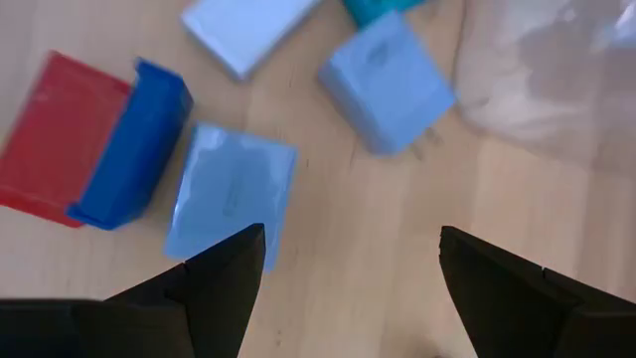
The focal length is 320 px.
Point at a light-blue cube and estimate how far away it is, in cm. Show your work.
Position in the image: (387, 85)
Edges: (352, 38), (422, 131)
Apparent span = sqrt((422 - 352)^2 + (131 - 38)^2) = 116 px
Physical span: about 5.3 cm
Distance from the camera = focal length * physical span / apparent span = 320 * 5.3 / 116 = 14.6 cm
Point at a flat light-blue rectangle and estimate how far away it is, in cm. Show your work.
Position in the image: (231, 194)
Edges: (178, 189), (285, 210)
Apparent span = sqrt((285 - 178)^2 + (210 - 189)^2) = 109 px
Physical span: about 4.5 cm
Distance from the camera = focal length * physical span / apparent span = 320 * 4.5 / 109 = 13.2 cm
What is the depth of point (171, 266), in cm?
15.4
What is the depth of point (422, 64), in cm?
15.2
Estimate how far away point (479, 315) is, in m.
0.08
